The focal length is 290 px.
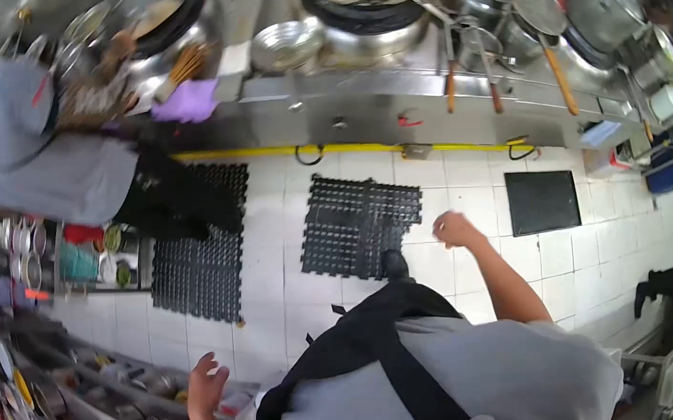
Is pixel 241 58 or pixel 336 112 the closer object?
pixel 241 58

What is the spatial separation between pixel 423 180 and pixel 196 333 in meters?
1.470

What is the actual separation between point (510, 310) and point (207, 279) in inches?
54.32

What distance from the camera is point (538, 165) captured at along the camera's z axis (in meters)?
1.482

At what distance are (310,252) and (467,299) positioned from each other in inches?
32.35

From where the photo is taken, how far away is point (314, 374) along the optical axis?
1.056 feet

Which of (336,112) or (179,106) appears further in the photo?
(336,112)

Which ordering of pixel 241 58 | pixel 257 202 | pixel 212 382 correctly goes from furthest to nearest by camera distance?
pixel 257 202
pixel 241 58
pixel 212 382

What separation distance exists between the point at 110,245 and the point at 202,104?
0.963 m

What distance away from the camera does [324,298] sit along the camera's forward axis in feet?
4.530

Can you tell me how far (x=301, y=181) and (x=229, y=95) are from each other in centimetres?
75.1

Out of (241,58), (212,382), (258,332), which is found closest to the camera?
(212,382)

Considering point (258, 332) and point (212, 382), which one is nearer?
point (212, 382)

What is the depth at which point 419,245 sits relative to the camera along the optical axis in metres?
1.424

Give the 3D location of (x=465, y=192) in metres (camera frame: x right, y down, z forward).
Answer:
(0.704, -0.087, 1.481)

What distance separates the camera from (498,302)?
46.7cm

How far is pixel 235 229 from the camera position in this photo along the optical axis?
1442 mm

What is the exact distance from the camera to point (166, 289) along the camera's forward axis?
1353 millimetres

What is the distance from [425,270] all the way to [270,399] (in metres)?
1.241

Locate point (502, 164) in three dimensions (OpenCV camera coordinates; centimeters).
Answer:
(96.1, -24.7, 147.8)

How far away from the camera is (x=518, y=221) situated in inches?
55.86

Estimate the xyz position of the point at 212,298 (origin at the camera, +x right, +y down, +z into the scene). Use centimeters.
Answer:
(-64.1, 46.7, 137.0)

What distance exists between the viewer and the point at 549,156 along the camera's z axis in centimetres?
152.0
